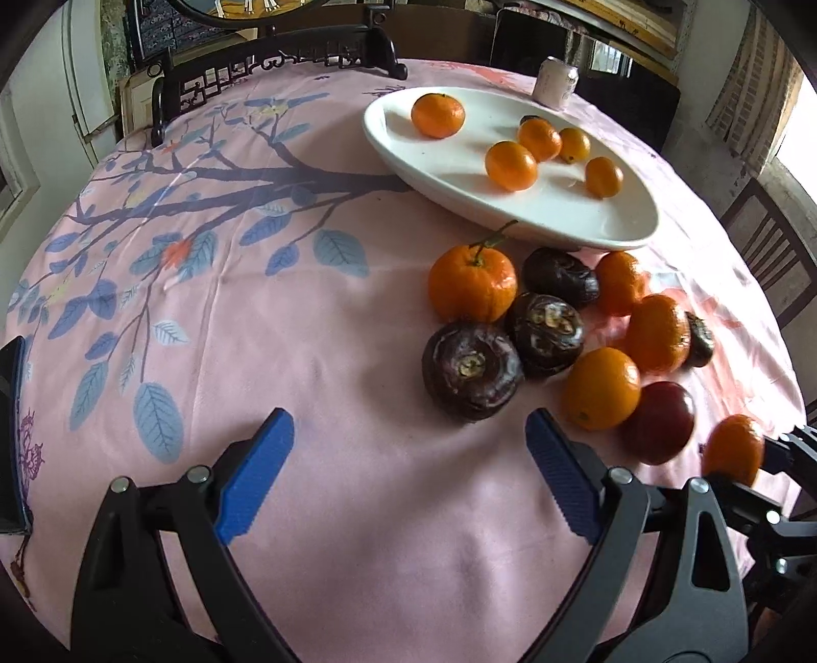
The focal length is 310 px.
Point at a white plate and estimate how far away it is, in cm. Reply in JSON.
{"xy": [557, 215], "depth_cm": 20.0}
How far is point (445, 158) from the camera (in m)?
0.222
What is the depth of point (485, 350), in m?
0.121
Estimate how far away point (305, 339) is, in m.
0.137
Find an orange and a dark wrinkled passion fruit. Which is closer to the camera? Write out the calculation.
Orange: pixel (438, 116), depth ≈ 21.5 cm
Dark wrinkled passion fruit: pixel (472, 366), depth ≈ 11.9 cm
Depths: 11.9 < 21.5
Closer to the camera: dark wrinkled passion fruit
